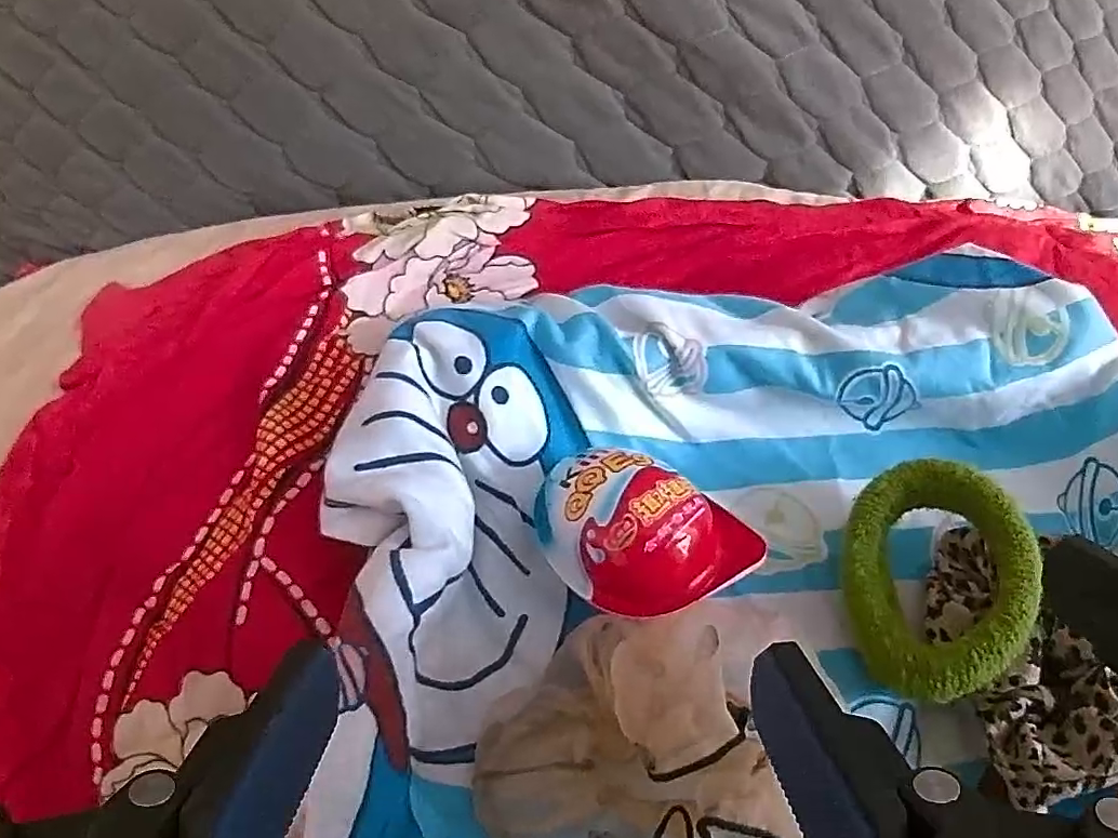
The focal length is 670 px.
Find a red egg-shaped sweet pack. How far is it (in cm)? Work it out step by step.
Pixel: (649, 540)
Opposite edges: (554, 476), (708, 595)
Span in pixels = sqrt((708 - 554)**2 + (595 - 476)**2) = 195 px
Real span ~ 5.8 cm
Depth = focal length * real span / span in pixels = 670 * 5.8 / 195 = 19.9 cm
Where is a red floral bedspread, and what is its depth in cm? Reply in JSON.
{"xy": [54, 556], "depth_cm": 21.9}
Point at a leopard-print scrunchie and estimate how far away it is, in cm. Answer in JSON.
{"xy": [1060, 729], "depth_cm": 14.9}
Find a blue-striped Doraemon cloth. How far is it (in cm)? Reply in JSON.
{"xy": [941, 426], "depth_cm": 23.1}
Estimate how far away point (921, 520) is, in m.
0.22
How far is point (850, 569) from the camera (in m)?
0.20
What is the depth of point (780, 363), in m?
0.23
